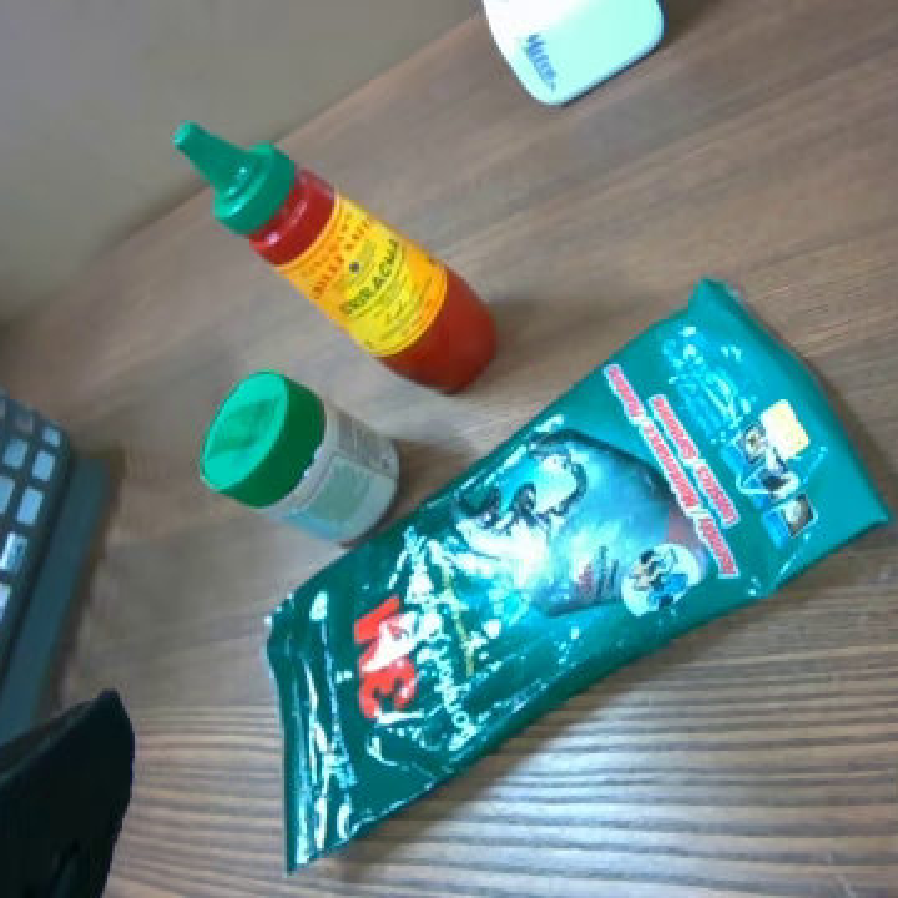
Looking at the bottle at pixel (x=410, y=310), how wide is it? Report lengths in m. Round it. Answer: Approximately 0.05 m.
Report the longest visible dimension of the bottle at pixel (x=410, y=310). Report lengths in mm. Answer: Approximately 179 mm.
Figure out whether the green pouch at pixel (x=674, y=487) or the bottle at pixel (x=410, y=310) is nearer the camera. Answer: The green pouch.
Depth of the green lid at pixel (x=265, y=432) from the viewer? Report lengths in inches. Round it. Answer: Approximately 15 in.
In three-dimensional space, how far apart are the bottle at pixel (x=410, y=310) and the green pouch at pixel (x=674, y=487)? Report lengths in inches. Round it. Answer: Approximately 6 in.
